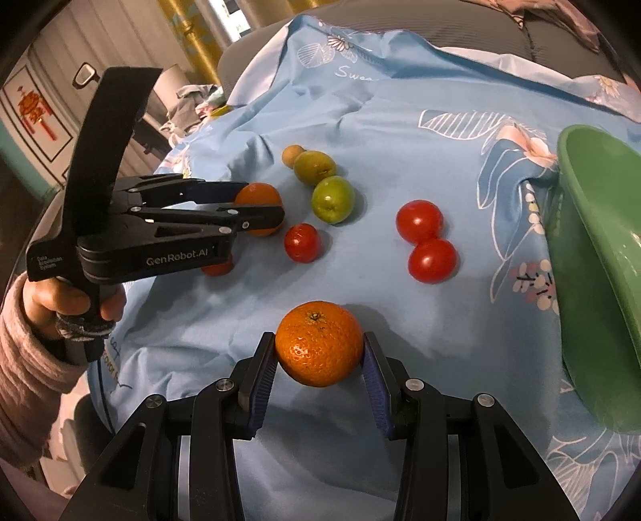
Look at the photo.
- Can you tell how far the mandarin at (319, 342) is from the camera?
- 9.6 centimeters
- If I drew a straight line from the spot at (246, 392) to the spot at (359, 262), how long would it be?
- 11.4 centimeters
- Can you tell how far the spot at (276, 416) is from the camera?
- 11.8 centimeters
